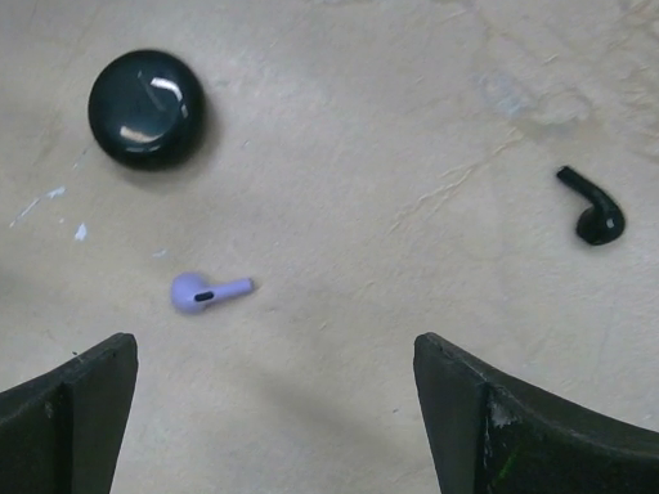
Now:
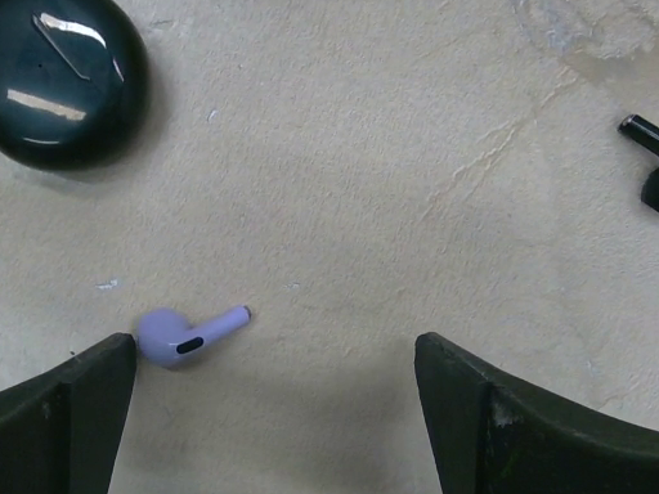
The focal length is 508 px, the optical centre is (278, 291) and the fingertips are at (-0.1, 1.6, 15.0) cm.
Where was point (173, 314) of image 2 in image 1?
[199, 279]
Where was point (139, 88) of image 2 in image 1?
[197, 121]
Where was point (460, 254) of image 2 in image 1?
[419, 260]
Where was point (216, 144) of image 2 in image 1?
[246, 164]
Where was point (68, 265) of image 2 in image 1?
[135, 237]
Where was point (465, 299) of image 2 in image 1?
[421, 296]
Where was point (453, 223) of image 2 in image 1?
[416, 236]
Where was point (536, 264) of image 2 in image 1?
[482, 275]
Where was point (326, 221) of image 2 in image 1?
[318, 225]
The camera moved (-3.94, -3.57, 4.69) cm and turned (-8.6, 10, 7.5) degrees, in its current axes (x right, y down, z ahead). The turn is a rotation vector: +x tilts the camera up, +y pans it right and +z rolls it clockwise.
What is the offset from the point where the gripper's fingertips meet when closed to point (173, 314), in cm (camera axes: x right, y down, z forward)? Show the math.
Match in image 1: (199, 279)
Lens distortion: small
Without the rotation = (199, 279) rotated by (8.6, -10, -7.5) degrees = (97, 217)
Parallax in y = 217 − 314 = -97 px
Pixels from centre = 217 − 291 = -74 px
Depth = (focal length × move down − pixels from centre × move ahead) / parallax = (508 × (-3.57) − (-74) × 4.69) / (-97) = (-1813.56 − (-347.06)) / (-97) = -1466.5 / (-97) = 15.1 cm
Right of the camera = (x − centre x) × depth / focal length = (173 − 278) × 15.1 / 508 = -3.1 cm
Down from the camera = (y − centre y) × depth / focal length = (314 − 291) × 15.1 / 508 = 0.7 cm
From the fingertips = (right, down, depth) − fingertips = (-3.1, 0.7, 15.1) − (-0.1, 1.6, 15.0) = (-3.0, -0.9, 0.1) cm
Between the fingers? maybe
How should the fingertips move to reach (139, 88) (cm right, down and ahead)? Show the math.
Match in image 1: (197, 121)
Lens distortion: small
Without the rotation = (197, 121) rotated by (8.6, -10, -7.5) degrees = (64, 40)
Parallax in x = 64 − 139 = -75 px
Pixels from centre = 64 − 278 = -214 px
Depth = (focal length × move right − pixels from centre × move ahead) / parallax = (508 × (-3.94) − (-214) × 4.69) / (-75) = (-2001.52 − (-1003.66)) / (-75) = -997.86 / (-75) = 13.3 cm
Right of the camera = (x − centre x) × depth / focal length = (139 − 278) × 13.3 / 508 = -3.6 cm
Down from the camera = (y − centre y) × depth / focal length = (88 − 291) × 13.3 / 508 = -5.3 cm
From the fingertips = (right, down, depth) − fingertips = (-3.6, -5.3, 13.3) − (-0.1, 1.6, 15.0) = (-3.5, -6.9, -1.7) cm
Between the fingers? no
